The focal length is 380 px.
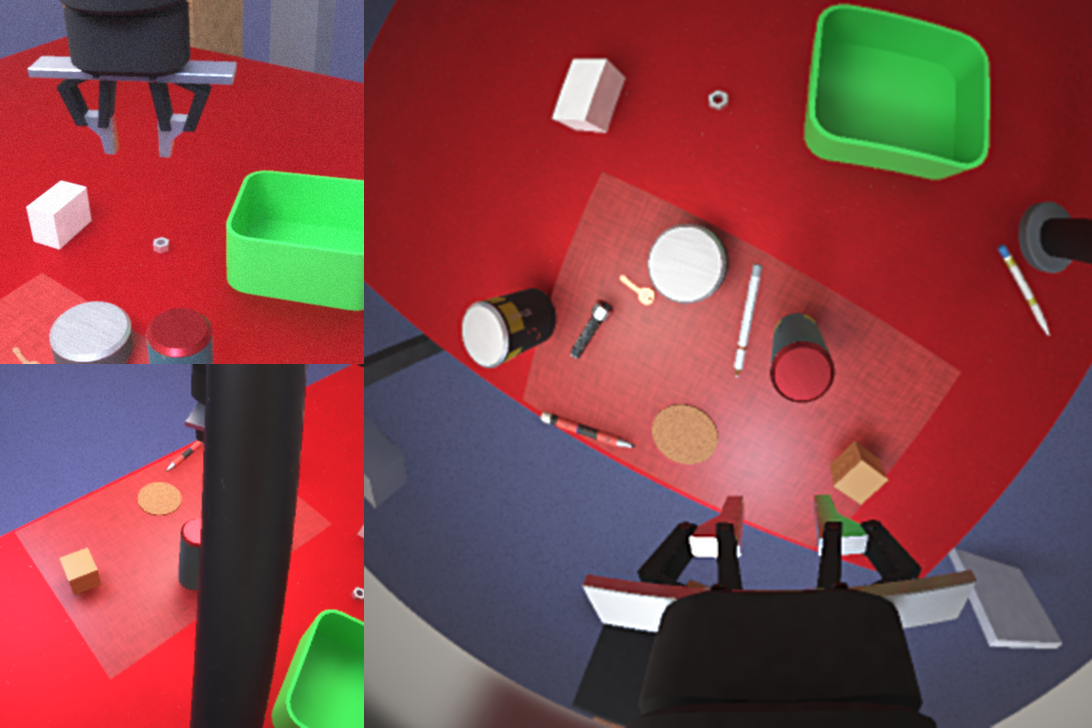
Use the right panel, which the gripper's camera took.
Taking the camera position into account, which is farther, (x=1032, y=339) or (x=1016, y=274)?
(x=1032, y=339)

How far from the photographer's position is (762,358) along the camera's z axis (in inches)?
17.31

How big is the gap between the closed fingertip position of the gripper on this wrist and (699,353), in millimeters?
308

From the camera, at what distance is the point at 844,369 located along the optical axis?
430mm

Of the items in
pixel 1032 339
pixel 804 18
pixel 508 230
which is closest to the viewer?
pixel 804 18

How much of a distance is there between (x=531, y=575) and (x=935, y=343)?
2.185 metres

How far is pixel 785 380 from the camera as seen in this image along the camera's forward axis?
0.303m

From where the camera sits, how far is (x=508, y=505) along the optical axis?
4.950ft

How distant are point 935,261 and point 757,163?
0.228m

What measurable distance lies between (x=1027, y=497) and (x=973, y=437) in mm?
1238

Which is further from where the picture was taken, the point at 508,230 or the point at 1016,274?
the point at 508,230

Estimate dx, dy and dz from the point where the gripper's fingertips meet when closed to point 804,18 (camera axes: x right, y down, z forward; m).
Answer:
(0.053, -0.462, 0.152)

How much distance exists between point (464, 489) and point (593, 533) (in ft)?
2.468

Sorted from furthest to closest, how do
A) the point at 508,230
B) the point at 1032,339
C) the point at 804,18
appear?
the point at 508,230, the point at 1032,339, the point at 804,18

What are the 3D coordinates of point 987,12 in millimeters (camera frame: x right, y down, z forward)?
(312, -462, 252)

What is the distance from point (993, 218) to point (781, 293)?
0.275 meters

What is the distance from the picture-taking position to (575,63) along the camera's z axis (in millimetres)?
306

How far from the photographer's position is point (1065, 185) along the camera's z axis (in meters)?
0.310

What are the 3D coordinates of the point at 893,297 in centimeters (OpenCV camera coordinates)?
(18.6, -7.7, 39.6)

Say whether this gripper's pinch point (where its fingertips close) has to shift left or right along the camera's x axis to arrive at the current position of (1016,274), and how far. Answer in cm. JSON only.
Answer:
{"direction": "right", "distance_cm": 32.2}

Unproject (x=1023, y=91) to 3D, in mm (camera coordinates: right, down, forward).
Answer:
(355, -348, 283)

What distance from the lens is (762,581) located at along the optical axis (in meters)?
1.430

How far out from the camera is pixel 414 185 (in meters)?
0.429

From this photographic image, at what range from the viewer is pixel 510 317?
1.204ft

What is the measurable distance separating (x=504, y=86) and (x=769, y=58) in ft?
1.192
